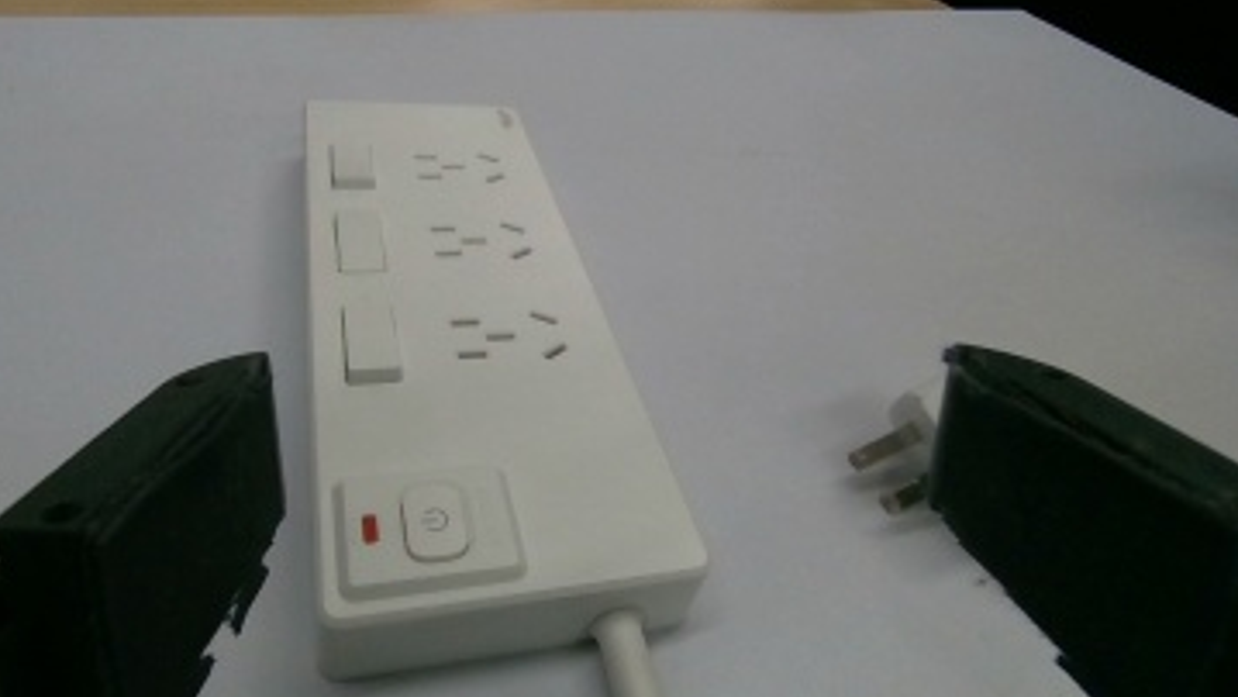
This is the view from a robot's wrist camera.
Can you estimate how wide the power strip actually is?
Roughly 82 millimetres.
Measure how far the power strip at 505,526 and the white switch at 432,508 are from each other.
I get 16 millimetres.
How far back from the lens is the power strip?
Estimated at 163 millimetres.
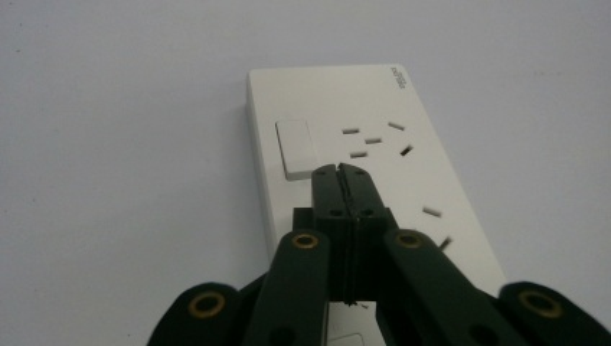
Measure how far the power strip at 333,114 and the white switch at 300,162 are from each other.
I get 33 millimetres.
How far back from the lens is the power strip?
Estimated at 146 millimetres.
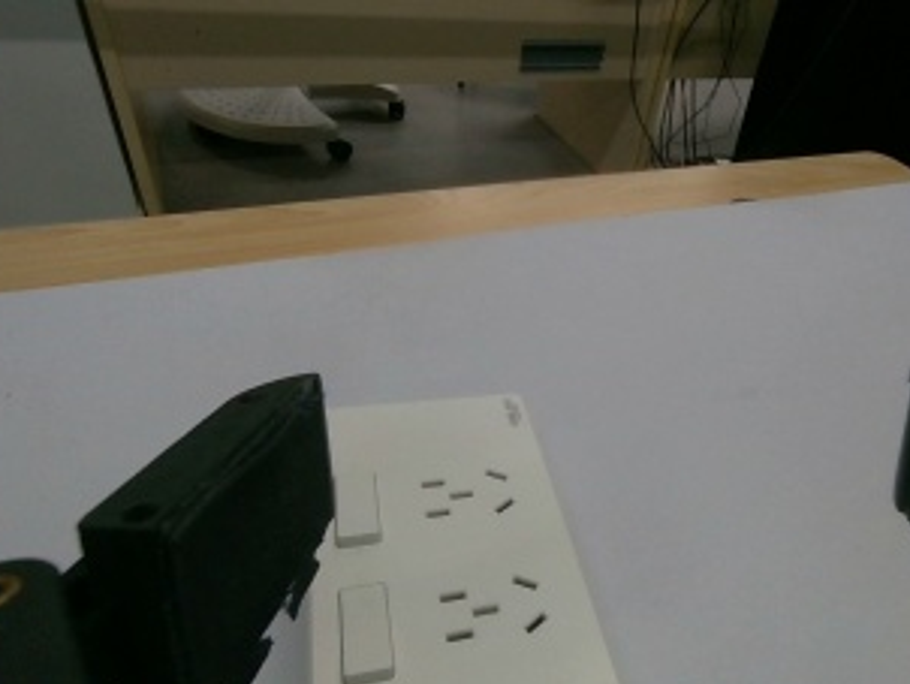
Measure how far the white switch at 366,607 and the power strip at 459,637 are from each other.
I get 29 millimetres.
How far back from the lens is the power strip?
Estimated at 192 millimetres.
